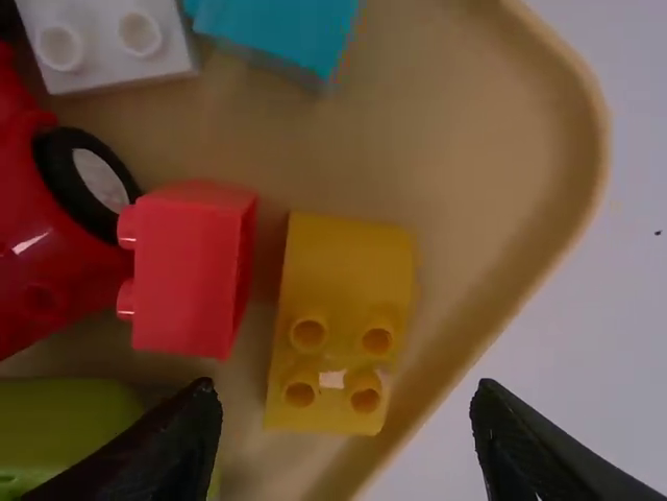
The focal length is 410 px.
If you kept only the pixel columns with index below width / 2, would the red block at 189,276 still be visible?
Yes.

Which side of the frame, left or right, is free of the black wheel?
Right.

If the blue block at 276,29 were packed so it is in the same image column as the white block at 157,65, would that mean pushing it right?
No.

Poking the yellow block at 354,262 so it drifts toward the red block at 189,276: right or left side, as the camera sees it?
Right.

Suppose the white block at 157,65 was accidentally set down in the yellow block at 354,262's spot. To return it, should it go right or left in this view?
Left.

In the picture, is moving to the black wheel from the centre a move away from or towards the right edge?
Away from.

